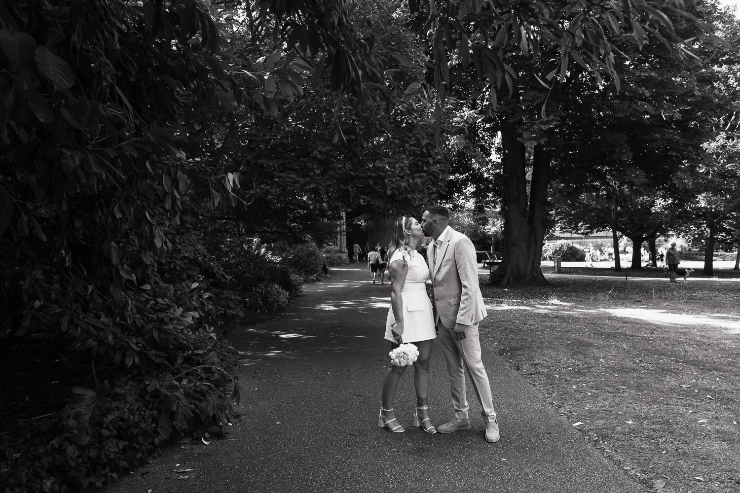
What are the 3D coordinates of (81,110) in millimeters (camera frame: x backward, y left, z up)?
(-2133, 1120, 529)

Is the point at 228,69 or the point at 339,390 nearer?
the point at 228,69

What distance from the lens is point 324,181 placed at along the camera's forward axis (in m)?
7.89

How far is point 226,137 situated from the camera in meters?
8.54

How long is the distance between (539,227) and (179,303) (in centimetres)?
1750

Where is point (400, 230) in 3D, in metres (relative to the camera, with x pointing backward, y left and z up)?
(-4.96, -0.27, 0.14)

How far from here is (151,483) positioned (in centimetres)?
380

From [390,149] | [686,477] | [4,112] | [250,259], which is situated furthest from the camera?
[250,259]

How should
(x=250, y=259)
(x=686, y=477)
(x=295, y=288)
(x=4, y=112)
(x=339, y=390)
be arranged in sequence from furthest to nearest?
1. (x=295, y=288)
2. (x=250, y=259)
3. (x=339, y=390)
4. (x=686, y=477)
5. (x=4, y=112)

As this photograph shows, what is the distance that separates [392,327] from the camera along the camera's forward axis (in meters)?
4.89

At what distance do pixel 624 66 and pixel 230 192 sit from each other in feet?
50.1

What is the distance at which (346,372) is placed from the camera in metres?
7.14

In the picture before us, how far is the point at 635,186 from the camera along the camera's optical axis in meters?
18.0

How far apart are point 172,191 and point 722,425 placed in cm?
493

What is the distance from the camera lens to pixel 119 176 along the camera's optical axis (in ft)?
9.55

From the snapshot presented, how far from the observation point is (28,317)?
384 cm

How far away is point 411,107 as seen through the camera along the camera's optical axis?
7195 mm

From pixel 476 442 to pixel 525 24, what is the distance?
325 centimetres

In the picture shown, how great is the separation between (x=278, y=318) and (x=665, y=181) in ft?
46.8

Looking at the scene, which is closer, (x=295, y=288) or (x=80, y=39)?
(x=80, y=39)

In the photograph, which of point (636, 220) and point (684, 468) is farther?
point (636, 220)

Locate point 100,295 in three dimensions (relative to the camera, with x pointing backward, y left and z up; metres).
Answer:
(-4.27, 2.09, -0.38)

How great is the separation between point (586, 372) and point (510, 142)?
1453 centimetres
